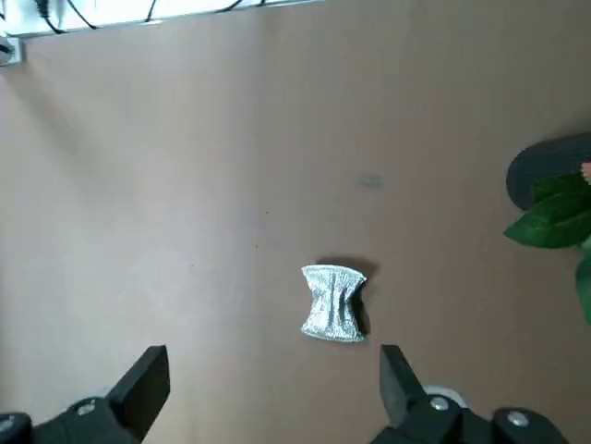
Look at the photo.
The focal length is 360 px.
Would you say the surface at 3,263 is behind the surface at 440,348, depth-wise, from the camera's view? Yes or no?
yes
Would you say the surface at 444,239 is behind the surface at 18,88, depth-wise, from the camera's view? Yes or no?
no
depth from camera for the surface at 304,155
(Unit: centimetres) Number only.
52.9
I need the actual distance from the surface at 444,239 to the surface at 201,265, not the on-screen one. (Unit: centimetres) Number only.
37.5
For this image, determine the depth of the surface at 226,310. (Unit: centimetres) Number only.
58.3
